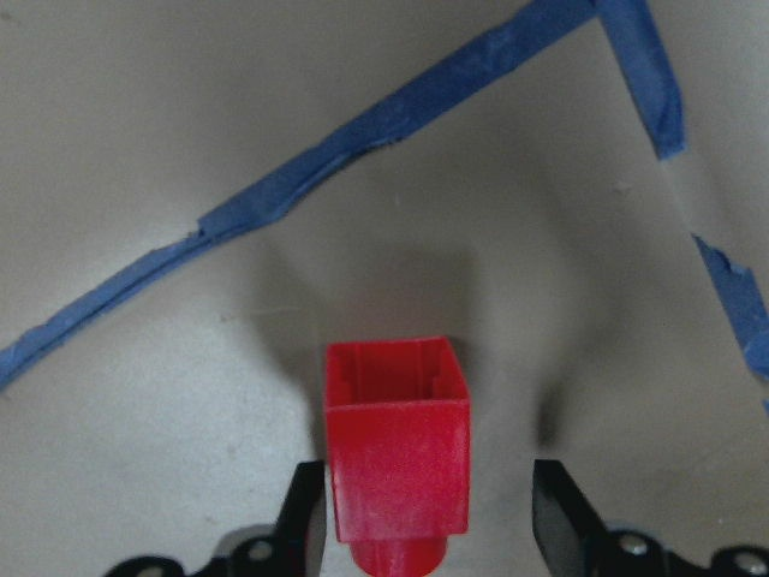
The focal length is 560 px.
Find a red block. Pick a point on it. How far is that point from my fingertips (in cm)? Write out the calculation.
Where the fingertips would meet: at (428, 489), depth ≈ 16.0 cm
Red block: at (375, 456), depth ≈ 12.0 cm
Ahead = object depth - fingertip depth = 12.0 - 16.0 = -4.0 cm
Right of the fingertips ≈ -1.4 cm
Down from the fingertips ≈ -2.2 cm
Straight-line distance = √(ahead² + right² + down²) = √((-4.0)² + (-1.4)² + (-2.2)²) = 4.8 cm
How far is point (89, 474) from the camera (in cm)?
15.5
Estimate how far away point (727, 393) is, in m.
0.160
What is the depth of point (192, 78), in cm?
12.1
